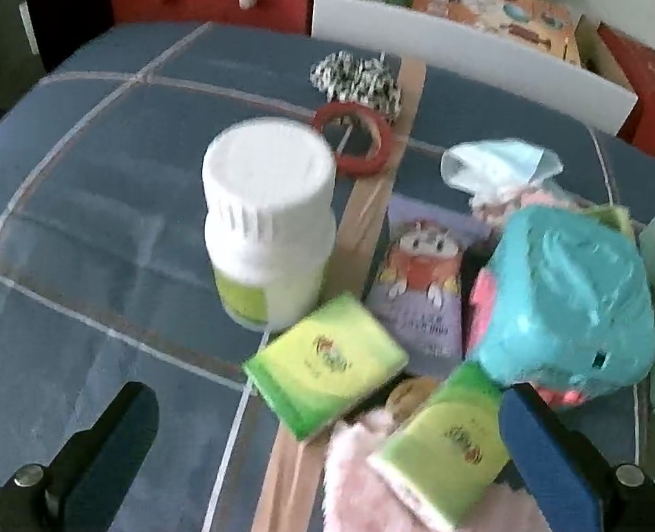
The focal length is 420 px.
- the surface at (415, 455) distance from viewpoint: 15.2 centimetres
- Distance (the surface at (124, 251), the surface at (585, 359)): 24.5 centimetres
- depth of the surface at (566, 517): 6.6 centimetres
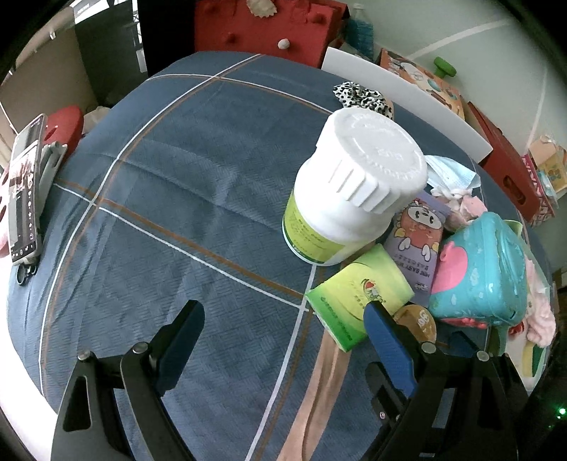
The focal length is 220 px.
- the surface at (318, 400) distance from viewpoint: 12.0 centimetres
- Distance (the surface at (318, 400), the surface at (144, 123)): 29.8 centimetres
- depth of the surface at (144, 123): 17.2 centimetres
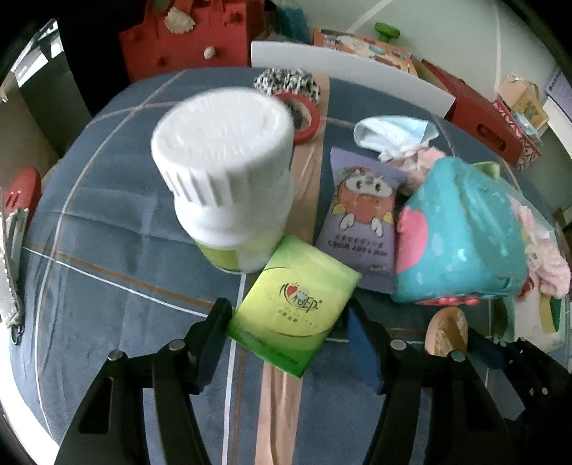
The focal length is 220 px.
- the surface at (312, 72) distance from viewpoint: 29.8 centimetres
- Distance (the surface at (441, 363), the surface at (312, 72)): 42.7 centimetres
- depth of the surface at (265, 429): 10.2 centimetres
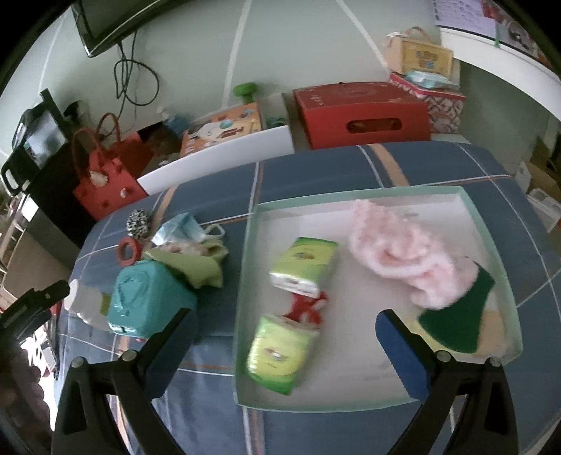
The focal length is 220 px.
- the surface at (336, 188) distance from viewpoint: 30.3 centimetres
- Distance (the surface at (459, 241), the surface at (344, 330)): 18.4 centimetres
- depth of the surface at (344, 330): 19.1 centimetres
